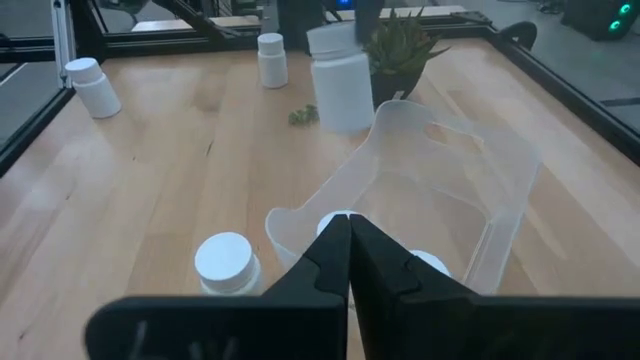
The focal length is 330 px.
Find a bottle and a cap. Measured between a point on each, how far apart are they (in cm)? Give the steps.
Bottle: at (341, 75), depth ≈ 21.5 cm
Cap: at (225, 259), depth ≈ 20.5 cm
Difference across the image ≈ 14.0 cm
Depth difference = 21.5 - 20.5 = 1.0 cm
Total distance = √(difference across the image² + depth difference²) = √(14.0² + 1.0²) = 14.0 cm
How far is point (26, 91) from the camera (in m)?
0.50
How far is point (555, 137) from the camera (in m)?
0.40
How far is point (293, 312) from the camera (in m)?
0.03
